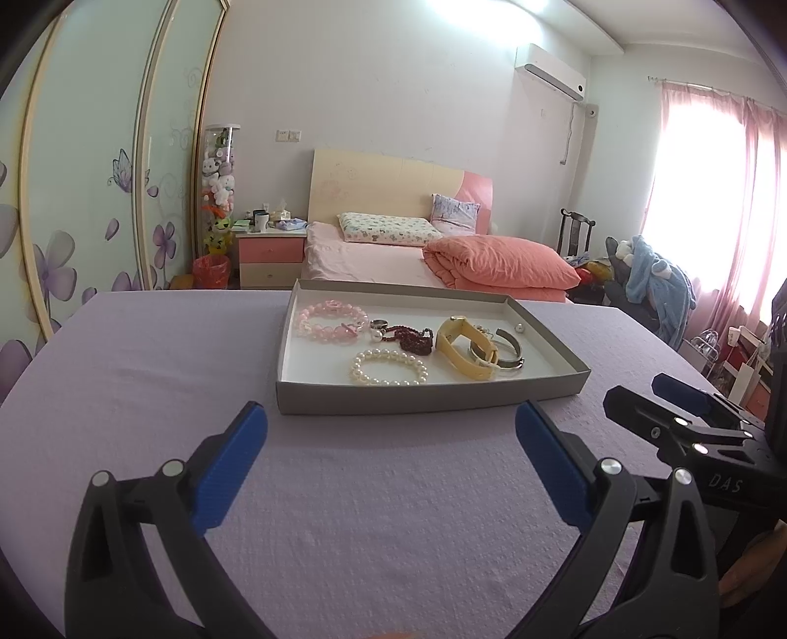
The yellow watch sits 34.0 cm from the camera.
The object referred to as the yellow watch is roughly 7.7 cm long.
